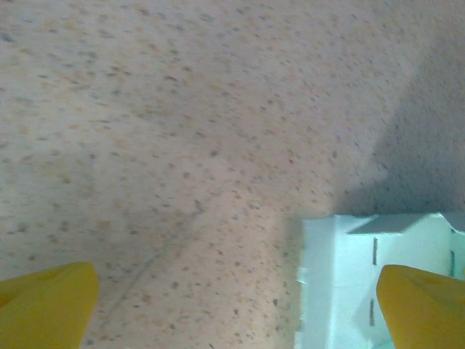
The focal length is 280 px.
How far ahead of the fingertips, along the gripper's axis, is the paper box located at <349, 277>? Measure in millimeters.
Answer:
78 millimeters
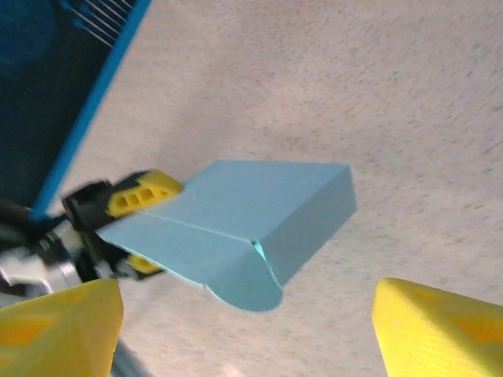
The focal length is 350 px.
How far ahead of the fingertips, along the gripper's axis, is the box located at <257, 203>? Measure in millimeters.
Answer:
138 millimeters
